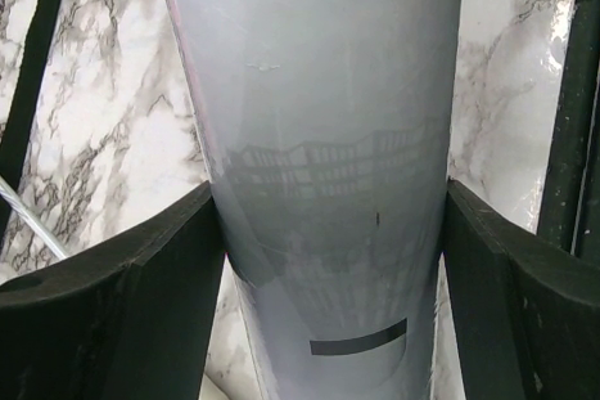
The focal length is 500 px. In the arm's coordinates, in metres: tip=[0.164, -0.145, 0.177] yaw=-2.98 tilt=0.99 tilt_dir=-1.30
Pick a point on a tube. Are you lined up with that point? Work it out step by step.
Tube: pixel (317, 46)
Where the gripper would land if it went straight down: (336, 193)
Offset right in the picture ≈ 0.010 m (as if seen from straight overhead; perspective puts the point's pixel left of the landing spot)
Offset up in the picture ≈ 0.027 m
Picture right, in the arm's axes = (cos(yaw), sin(yaw)) = (cos(-2.98), sin(-2.98)) = (-0.987, -0.161)
Picture up, in the arm's axes = (-sin(yaw), cos(yaw)) = (0.161, -0.987)
Move = offset right × picture right + offset up × picture up = 0.010 × (-0.987, -0.161) + 0.027 × (0.161, -0.987) = (-0.006, -0.028) m
Goal = tip + move = (0.164, -0.145) + (-0.006, -0.028) = (0.158, -0.173) m
Length of the move = √((-0.006)² + (-0.028)²) = 0.029 m
Lined up (within 0.02 m)? 0.029 ≥ 0.02, so no
